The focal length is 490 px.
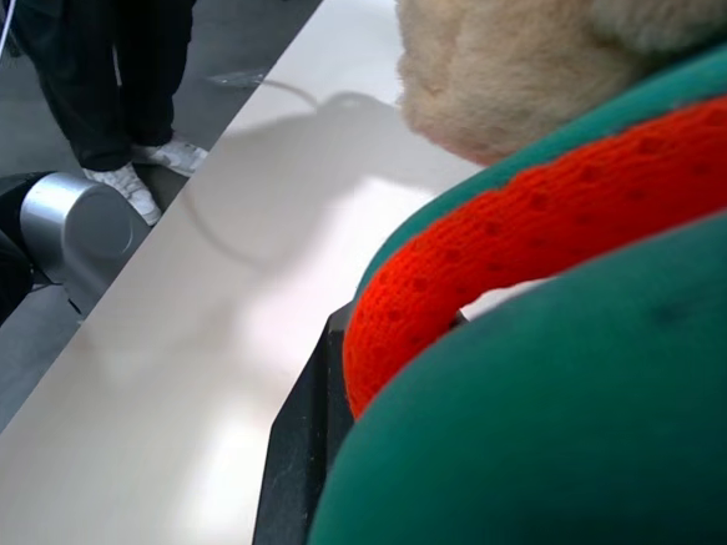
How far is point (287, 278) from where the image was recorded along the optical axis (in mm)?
261

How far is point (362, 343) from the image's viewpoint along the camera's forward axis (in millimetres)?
67

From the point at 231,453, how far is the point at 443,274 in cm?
16.8

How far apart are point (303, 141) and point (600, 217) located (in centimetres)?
29.0

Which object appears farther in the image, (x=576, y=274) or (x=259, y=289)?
(x=259, y=289)

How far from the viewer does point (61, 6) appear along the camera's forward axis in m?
0.797

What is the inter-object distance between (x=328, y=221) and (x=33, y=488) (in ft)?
0.623

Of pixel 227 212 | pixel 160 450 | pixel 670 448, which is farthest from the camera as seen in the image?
pixel 227 212

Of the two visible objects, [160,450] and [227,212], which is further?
[227,212]

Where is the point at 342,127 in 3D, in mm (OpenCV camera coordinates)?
(-15, -104, 351)

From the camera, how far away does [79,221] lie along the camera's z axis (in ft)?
1.098

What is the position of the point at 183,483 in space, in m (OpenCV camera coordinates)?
(-0.070, 0.082, 0.189)

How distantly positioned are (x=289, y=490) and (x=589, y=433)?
0.038 meters

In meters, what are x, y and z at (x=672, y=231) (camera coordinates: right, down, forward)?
(0.038, -0.005, 0.061)

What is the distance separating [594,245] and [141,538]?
18.5 centimetres

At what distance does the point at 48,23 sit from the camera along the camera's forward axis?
80.9cm

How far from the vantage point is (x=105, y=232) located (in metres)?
0.358

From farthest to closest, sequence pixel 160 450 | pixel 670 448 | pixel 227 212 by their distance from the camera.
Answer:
pixel 227 212 → pixel 160 450 → pixel 670 448

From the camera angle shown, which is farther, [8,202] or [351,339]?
[8,202]

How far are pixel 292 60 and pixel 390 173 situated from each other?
5.36 inches

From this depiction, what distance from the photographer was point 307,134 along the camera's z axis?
33.8 cm

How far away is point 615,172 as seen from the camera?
61 mm

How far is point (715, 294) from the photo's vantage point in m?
0.054
